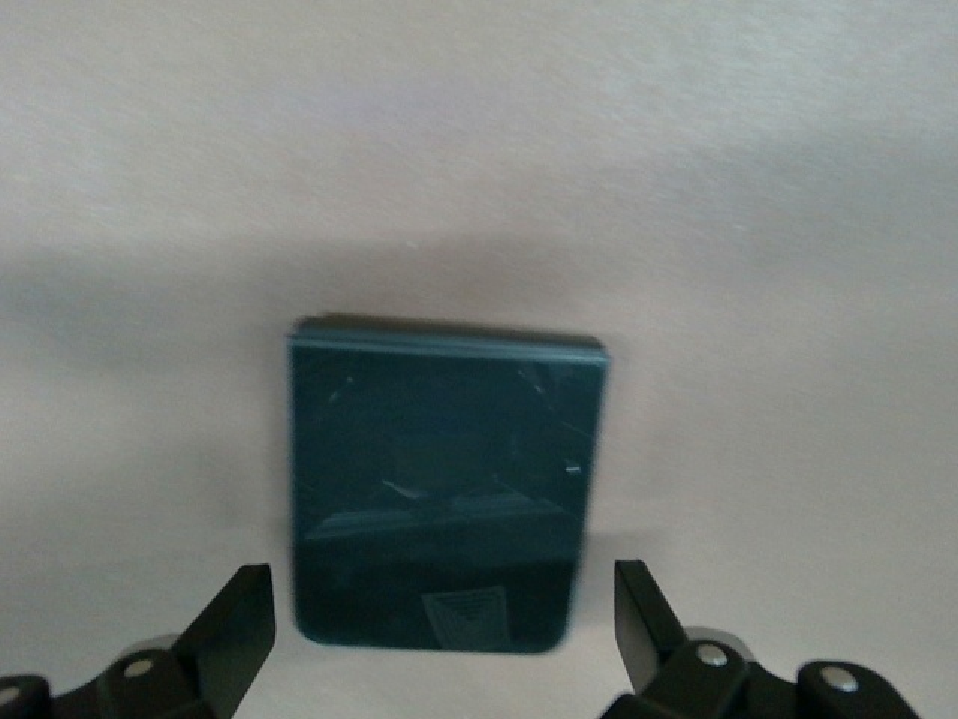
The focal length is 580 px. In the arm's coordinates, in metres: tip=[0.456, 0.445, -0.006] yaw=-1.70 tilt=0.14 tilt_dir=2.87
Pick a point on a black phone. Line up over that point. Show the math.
Black phone: at (443, 495)
Spot straight below the gripper: (444, 572)
Error right in the picture ≈ 0.002 m
Error up in the picture ≈ 0.034 m
Picture right, in the arm's axes = (cos(yaw), sin(yaw)) = (cos(-1.70), sin(-1.70)) = (-0.129, -0.992)
Picture up, in the arm's axes = (-sin(yaw), cos(yaw)) = (0.992, -0.129)
Move = error right · picture right + error up · picture up = 0.002 · (-0.129, -0.992) + 0.034 · (0.992, -0.129) = (0.033, -0.006) m
Goal = tip + move = (0.456, 0.445) + (0.033, -0.006) = (0.489, 0.439) m
Distance to move = √(0.033² + (-0.006)²) = 0.034 m
Lined up before moving (within 0.02 m)? 0.034 ≥ 0.02, so no
